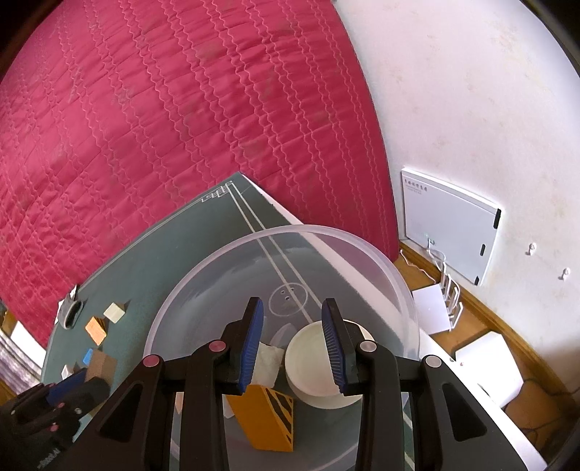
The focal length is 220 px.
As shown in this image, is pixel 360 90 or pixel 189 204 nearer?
pixel 189 204

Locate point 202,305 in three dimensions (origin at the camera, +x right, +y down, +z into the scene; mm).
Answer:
(-92, 63, 216)

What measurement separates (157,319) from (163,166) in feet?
1.443

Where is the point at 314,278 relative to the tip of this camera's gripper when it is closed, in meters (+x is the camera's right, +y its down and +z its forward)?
(0.021, -0.006, 0.077)

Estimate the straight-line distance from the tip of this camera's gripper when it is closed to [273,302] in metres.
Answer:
0.075

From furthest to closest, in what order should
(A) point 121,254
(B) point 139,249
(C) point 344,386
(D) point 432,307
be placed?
(D) point 432,307
(A) point 121,254
(B) point 139,249
(C) point 344,386

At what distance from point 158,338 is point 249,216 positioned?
22.5 cm

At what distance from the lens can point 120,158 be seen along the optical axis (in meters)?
0.409

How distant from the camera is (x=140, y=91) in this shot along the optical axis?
352 millimetres

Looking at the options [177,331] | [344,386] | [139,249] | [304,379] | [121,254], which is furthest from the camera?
[121,254]

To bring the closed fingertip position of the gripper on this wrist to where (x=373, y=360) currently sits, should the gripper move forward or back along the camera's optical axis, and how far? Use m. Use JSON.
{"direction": "back", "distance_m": 0.061}

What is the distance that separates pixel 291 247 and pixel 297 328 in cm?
9.2

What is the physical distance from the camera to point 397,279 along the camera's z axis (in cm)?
13.5

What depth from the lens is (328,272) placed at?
20.6 cm

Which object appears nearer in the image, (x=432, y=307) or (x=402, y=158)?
(x=402, y=158)

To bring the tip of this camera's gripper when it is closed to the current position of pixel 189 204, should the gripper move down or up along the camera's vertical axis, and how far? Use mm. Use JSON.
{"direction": "up", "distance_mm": 139}

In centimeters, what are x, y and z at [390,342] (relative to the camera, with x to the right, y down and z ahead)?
(6.9, 6.6, 13.2)

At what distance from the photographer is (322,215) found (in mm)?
705

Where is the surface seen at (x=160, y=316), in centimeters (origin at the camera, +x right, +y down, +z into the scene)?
(-12.9, 7.0, 18.6)

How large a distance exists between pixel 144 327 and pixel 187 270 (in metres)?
0.105

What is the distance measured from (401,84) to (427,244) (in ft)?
1.960

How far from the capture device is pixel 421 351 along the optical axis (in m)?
0.121

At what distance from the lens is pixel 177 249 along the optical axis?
35.8 centimetres

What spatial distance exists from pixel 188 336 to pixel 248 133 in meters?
0.502

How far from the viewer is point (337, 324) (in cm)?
9.5

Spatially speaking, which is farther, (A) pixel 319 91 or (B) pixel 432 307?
(B) pixel 432 307

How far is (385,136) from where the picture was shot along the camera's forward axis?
0.676 meters
